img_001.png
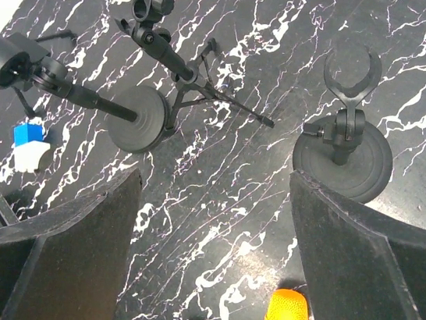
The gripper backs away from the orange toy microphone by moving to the left.
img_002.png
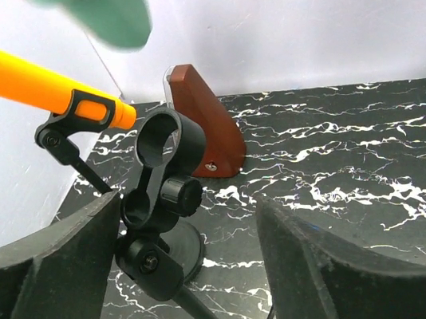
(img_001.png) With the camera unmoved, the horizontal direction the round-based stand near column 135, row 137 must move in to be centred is right.
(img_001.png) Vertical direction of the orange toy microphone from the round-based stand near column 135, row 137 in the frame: down
